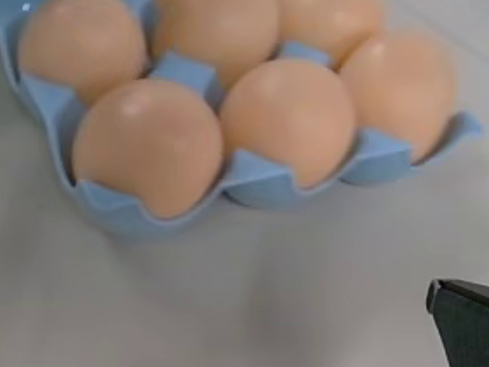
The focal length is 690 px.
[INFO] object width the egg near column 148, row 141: 4.0 cm
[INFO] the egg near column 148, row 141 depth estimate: 18.1 cm
